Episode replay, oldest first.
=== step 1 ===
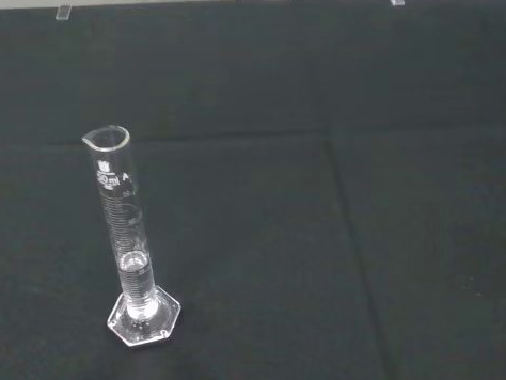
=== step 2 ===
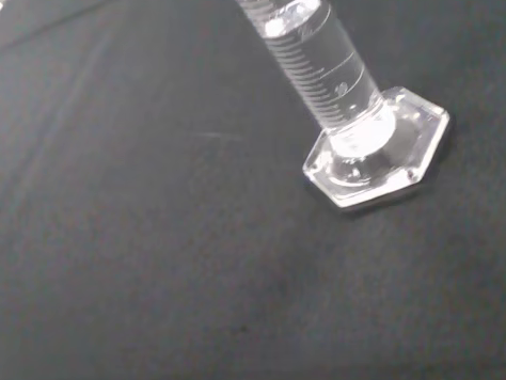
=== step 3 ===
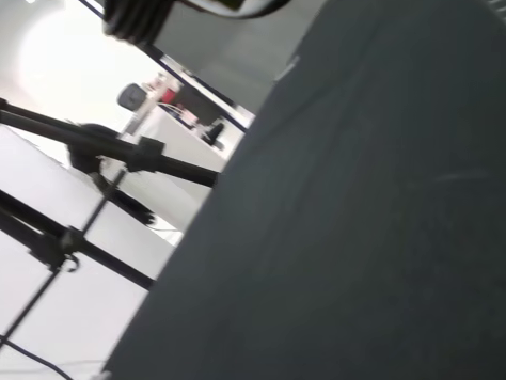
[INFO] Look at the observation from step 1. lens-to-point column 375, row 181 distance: 27.4 inches
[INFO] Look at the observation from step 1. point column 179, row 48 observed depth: 35.4 inches
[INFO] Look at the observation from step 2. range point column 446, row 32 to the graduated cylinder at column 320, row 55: 4.0 inches
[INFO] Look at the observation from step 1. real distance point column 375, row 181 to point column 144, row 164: 9.9 inches
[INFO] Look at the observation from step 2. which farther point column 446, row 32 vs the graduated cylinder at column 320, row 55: Point column 446, row 32
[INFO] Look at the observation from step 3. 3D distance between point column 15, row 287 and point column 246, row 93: 42.1 inches
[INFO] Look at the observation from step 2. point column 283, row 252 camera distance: 10.6 inches
